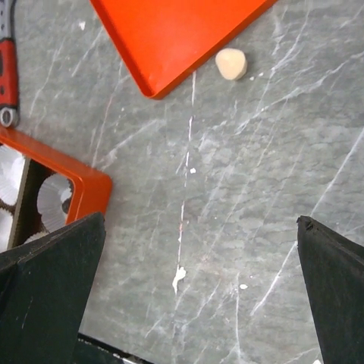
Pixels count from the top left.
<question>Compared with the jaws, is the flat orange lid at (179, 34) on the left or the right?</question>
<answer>Relative to my fingers, the flat orange lid at (179, 34) is on my left.</answer>
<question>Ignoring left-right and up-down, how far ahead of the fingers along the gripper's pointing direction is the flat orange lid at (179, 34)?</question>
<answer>The remaining forward travel before the fingers are even with the flat orange lid at (179, 34) is 295 millimetres.</answer>
